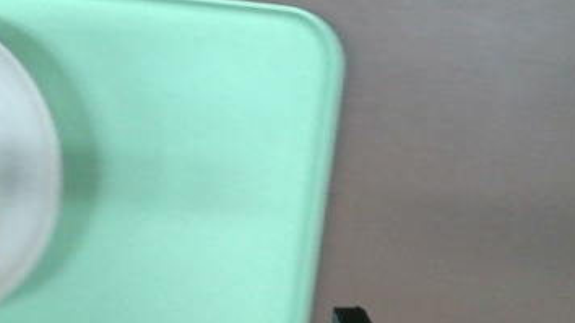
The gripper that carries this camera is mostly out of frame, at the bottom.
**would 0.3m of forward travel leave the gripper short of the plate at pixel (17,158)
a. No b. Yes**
a

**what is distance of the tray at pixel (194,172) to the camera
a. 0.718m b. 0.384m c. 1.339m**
b

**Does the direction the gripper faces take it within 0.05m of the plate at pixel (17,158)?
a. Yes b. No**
b

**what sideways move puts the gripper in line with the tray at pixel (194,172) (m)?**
Right by 0.011m

